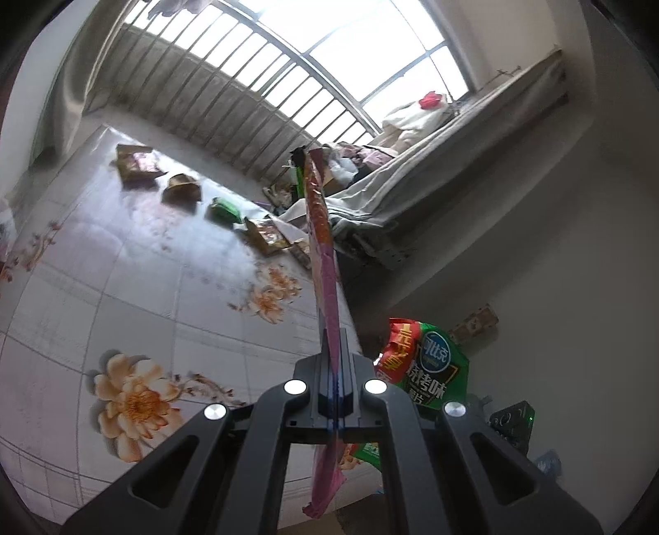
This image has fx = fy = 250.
Operator: So how far is the spot at pixel <124, 296> from the point at <517, 340>? (Unit: centimeters) Just the number.
Robot: 198.1
Operator: Now find how far the point at <503, 373> is from the point at <222, 226>. (Unit: centimeters) Just the number.
Robot: 187.3
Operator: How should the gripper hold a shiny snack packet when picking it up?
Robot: Gently, by an edge, without crushing it.
Operator: From where this photo was taken, how far away is the spot at pixel <124, 296>? (Unit: centimeters) Just the number.
Robot: 22.4
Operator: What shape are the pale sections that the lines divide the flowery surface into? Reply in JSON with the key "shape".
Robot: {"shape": "square"}
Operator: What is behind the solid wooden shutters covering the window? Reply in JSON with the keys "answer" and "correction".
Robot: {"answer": null, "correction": "The window has no wooden shutters over it; it has bars, with bright light coming through."}
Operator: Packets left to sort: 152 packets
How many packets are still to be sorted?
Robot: There are 152 packets left to sort.
